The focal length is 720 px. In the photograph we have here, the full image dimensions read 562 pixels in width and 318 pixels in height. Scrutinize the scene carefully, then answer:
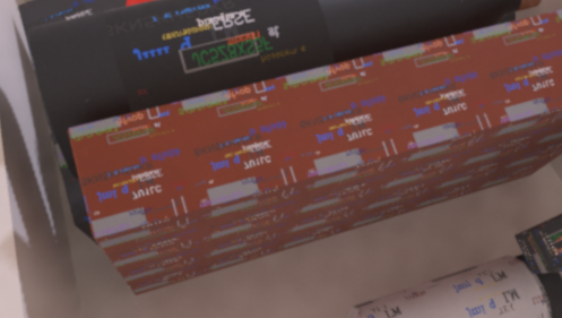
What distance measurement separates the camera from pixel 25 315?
33.5 cm

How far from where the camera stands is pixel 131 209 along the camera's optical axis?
338 mm

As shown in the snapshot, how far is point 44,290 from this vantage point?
39.8 cm

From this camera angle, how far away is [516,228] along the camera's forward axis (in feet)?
1.79

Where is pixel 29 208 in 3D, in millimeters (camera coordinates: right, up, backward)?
(-141, -28, -420)

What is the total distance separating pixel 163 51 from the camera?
388 millimetres

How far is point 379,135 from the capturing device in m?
0.36

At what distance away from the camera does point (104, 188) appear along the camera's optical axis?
1.116 ft

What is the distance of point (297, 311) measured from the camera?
509 mm

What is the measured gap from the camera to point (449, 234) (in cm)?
54.3
